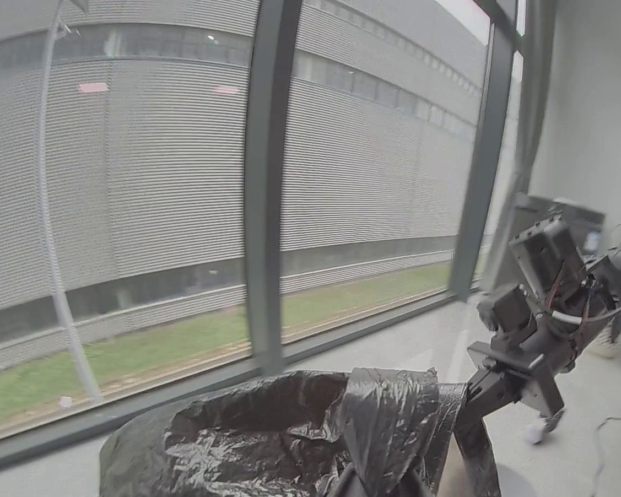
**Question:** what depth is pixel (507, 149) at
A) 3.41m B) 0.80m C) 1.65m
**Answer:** C

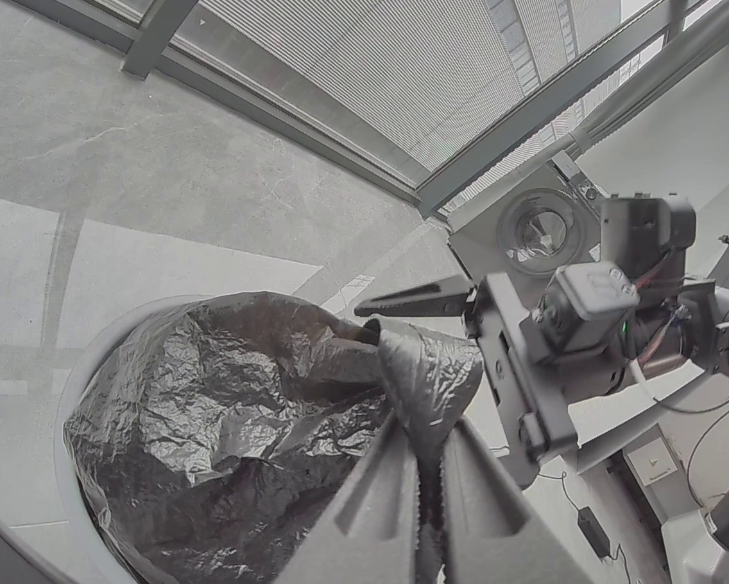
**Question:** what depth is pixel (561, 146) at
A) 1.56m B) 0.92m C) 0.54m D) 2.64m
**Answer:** A

